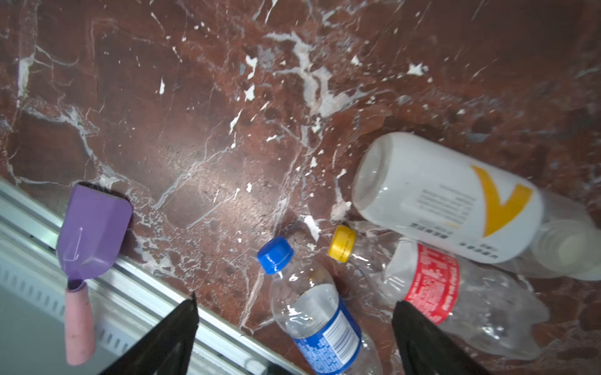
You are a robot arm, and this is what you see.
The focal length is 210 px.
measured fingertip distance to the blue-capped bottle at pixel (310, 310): 9.3 cm
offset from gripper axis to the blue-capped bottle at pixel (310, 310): right by 1.6 cm, down by 7.5 cm
